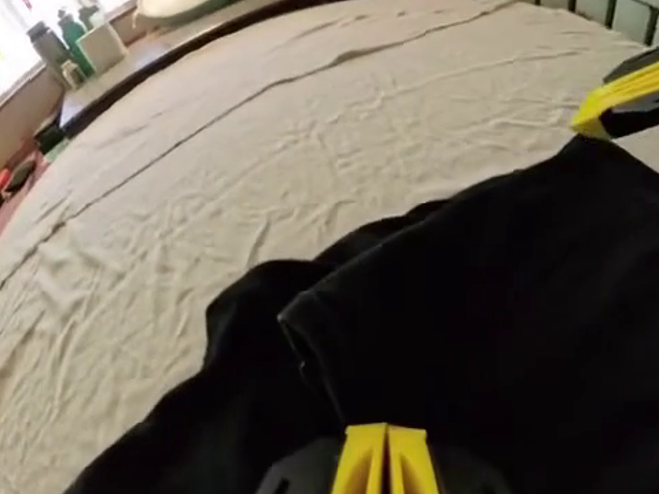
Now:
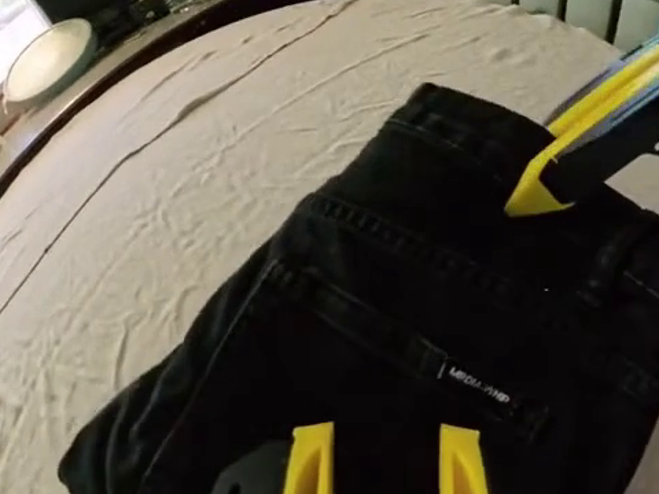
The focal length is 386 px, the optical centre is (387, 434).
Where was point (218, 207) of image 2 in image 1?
[379, 142]
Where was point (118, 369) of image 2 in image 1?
[253, 254]
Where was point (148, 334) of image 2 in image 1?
[293, 230]
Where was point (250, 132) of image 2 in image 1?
[411, 90]
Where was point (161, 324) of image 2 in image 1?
[309, 224]
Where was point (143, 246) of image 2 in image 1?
[294, 157]
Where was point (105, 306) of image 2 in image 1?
[245, 199]
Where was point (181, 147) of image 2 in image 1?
[338, 86]
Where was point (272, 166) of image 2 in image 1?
[434, 122]
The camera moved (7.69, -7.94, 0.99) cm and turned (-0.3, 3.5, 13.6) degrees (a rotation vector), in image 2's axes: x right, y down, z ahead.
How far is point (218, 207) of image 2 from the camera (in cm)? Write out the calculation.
Same point in image 1: (379, 142)
Lens distortion: too large to triangulate
Depth ≈ 37.4 cm
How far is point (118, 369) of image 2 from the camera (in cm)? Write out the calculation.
Same point in image 1: (253, 254)
Lens distortion: too large to triangulate
Depth ≈ 33.6 cm
